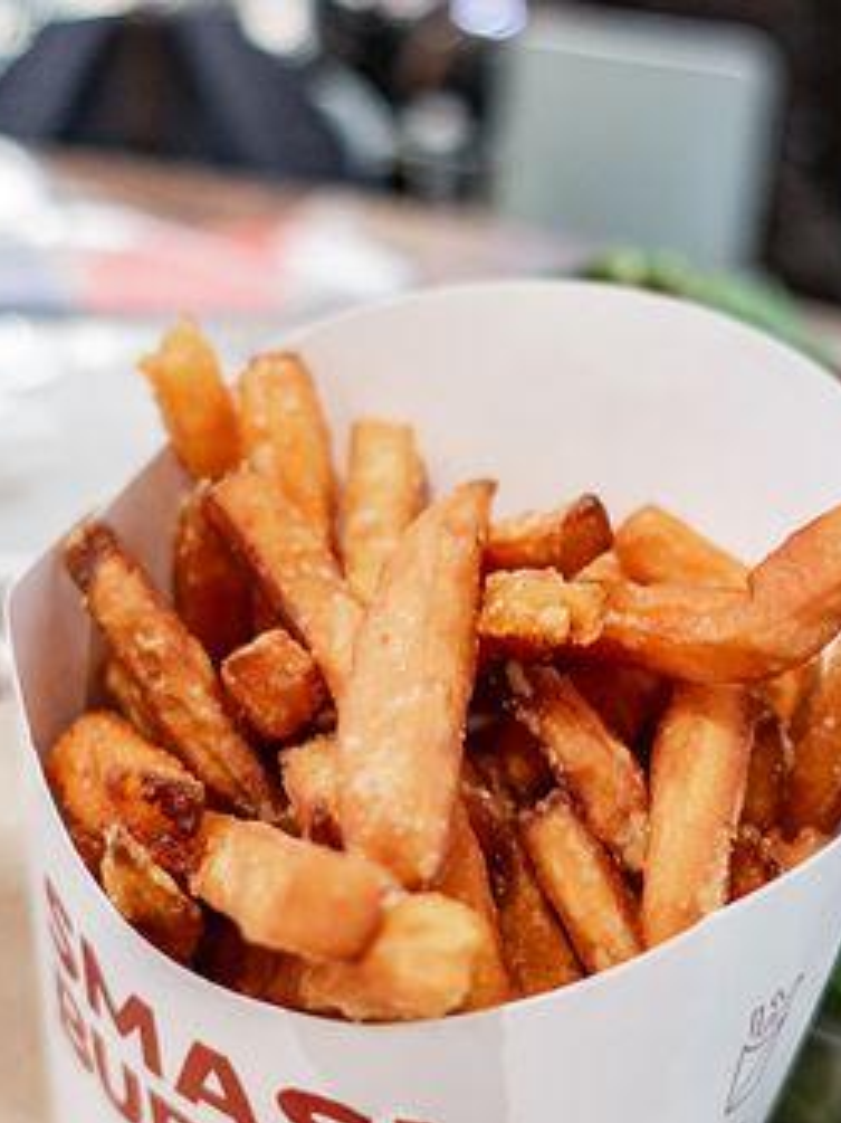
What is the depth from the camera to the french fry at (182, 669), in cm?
16.3
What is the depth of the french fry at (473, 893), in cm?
14.4
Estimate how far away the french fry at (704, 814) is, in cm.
15.0
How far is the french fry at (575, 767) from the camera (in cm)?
15.8
